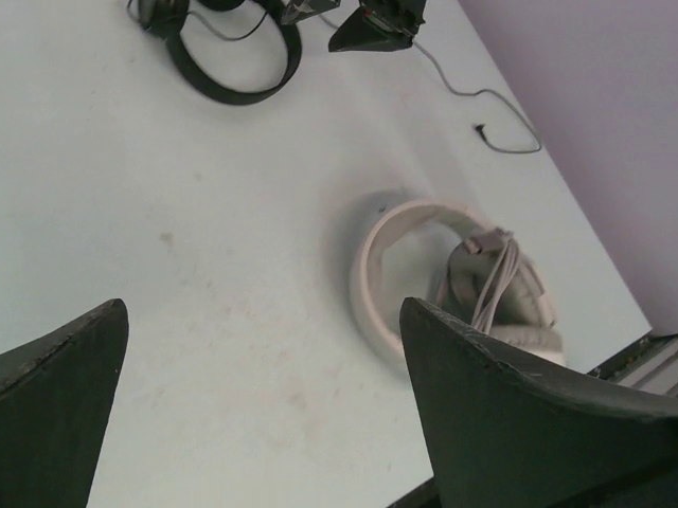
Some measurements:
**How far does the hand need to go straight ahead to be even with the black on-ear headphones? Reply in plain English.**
Roughly 32.6 cm.

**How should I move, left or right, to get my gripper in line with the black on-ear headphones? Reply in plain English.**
It's left for the black on-ear headphones.

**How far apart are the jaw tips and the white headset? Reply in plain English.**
31.4 cm away.

